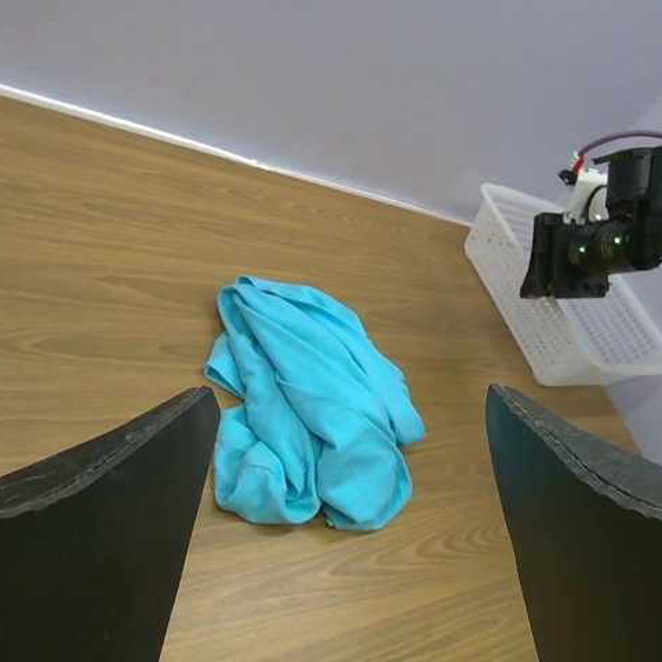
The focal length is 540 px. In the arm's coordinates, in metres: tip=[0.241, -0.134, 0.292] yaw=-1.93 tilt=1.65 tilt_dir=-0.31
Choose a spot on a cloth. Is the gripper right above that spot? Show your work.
Cloth: at (320, 426)
Where the gripper would land: (121, 647)
Gap right in the image ≈ 0.094 m
Gap up in the image ≈ 0.159 m
Image right, in the arm's axes = (cos(yaw), sin(yaw)) = (cos(-1.93), sin(-1.93)) = (-0.352, -0.936)
Image up, in the arm's axes = (-sin(yaw), cos(yaw)) = (0.936, -0.352)
Move = gap right × image right + gap up × image up = 0.094 × (-0.352, -0.936) + 0.159 × (0.936, -0.352) = (0.116, -0.144) m
Target = tip + move = (0.241, -0.134) + (0.116, -0.144) = (0.357, -0.278) m
Distance to move = √(0.116² + (-0.144)²) = 0.185 m
Lined up (within 0.02 m)? 0.185 ≥ 0.02, so no
